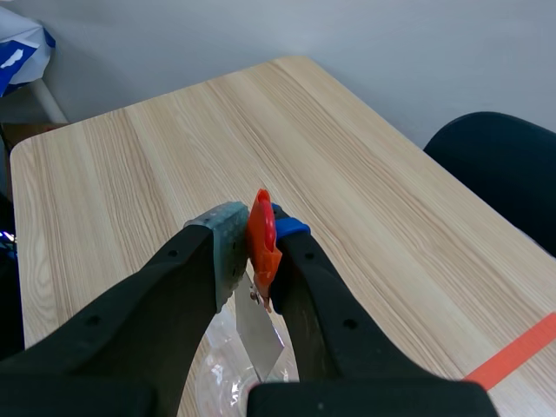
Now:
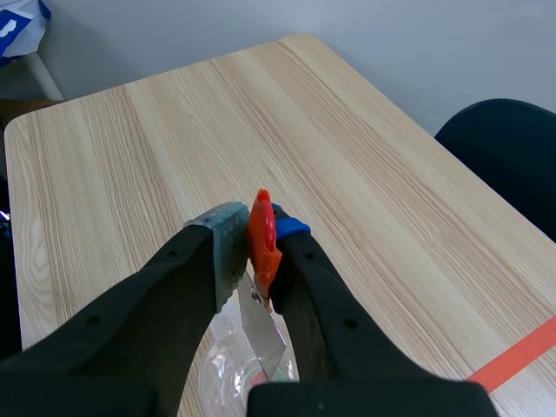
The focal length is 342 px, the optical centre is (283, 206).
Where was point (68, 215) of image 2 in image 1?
[71, 232]
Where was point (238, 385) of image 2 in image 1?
[235, 393]
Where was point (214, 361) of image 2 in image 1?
[211, 370]
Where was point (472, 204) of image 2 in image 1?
[460, 213]
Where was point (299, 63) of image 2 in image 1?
[292, 83]
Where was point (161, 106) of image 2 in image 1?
[160, 127]
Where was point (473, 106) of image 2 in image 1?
[458, 119]
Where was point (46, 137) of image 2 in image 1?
[50, 159]
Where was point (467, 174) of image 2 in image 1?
[455, 184]
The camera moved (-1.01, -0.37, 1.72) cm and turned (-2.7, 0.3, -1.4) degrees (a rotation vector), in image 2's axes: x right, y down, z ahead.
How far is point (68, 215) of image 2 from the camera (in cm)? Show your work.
Match in image 1: (71, 232)
Lens distortion: small
Corrected for the turn = (71, 232) rotated by (2.7, -0.3, 1.4) degrees = (69, 211)
Parallax in y = 211 - 215 = -4 px, too small to triangulate
Depth by eye: about 45.0 cm
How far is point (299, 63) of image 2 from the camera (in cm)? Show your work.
Match in image 1: (292, 83)
Lens distortion: small
Corrected for the turn = (292, 83) rotated by (2.7, -0.3, 1.4) degrees = (294, 65)
Parallax in x = 294 - 299 = -5 px, too small to triangulate
Depth by eye: about 64.8 cm
